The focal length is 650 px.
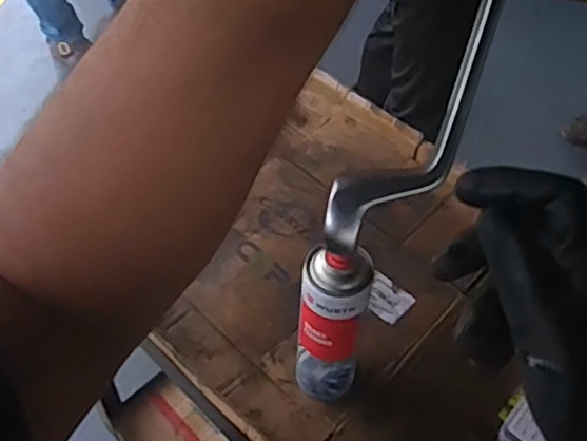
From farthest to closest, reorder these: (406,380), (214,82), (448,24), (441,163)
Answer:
(448,24) > (406,380) > (214,82) > (441,163)

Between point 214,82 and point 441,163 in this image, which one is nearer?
point 441,163

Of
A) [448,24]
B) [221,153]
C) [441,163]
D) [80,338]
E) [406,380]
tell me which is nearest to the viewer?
[441,163]

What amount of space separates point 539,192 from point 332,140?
2.256 feet

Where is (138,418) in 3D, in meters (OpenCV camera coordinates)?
(-0.327, 0.418, 1.452)

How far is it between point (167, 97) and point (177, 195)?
0.044 meters

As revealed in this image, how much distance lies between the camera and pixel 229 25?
21.1cm

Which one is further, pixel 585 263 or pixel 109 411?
pixel 109 411

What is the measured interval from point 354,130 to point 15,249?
735 mm

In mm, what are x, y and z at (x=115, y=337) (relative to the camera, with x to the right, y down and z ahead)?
(-78, 51, 300)

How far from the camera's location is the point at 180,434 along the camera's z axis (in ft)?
4.750

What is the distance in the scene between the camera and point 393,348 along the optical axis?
762 millimetres

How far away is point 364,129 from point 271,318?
32.8cm

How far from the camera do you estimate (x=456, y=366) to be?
0.740 m

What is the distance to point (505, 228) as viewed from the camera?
251 mm

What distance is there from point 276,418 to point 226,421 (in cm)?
6.9

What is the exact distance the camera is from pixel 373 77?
6.508ft

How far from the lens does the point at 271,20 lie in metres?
0.210

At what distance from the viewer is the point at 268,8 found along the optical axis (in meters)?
0.208

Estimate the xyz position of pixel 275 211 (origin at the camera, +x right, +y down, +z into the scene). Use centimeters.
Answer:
(-2.3, -1.3, 87.7)

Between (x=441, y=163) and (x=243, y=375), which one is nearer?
(x=441, y=163)

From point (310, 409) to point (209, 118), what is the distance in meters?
0.537

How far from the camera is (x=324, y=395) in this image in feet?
2.312
